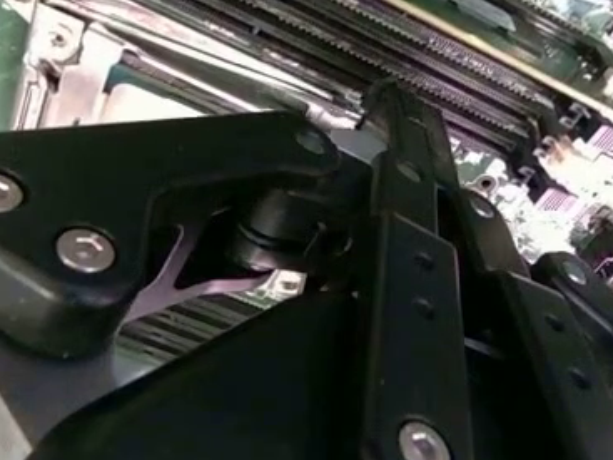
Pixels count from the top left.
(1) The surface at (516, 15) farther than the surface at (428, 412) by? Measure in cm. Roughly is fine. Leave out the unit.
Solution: 7
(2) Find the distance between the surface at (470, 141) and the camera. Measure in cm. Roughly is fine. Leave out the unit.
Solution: 17
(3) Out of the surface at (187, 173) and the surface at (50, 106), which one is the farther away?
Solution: surface at (50, 106)
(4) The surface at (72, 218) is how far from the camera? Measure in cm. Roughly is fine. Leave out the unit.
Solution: 8
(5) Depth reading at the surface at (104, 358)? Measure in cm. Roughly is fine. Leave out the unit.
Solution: 8
